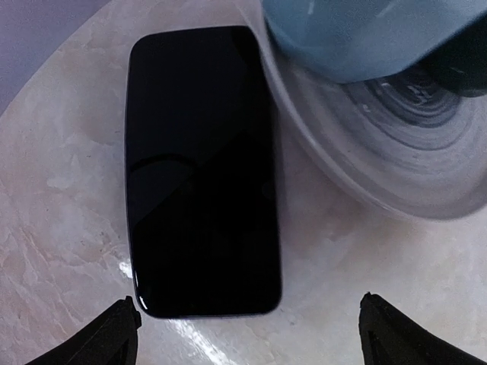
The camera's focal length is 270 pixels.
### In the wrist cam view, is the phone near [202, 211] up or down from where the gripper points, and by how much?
23 mm up

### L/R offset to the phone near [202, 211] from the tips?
20 mm to the left

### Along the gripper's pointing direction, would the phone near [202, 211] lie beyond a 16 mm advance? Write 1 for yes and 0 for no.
1

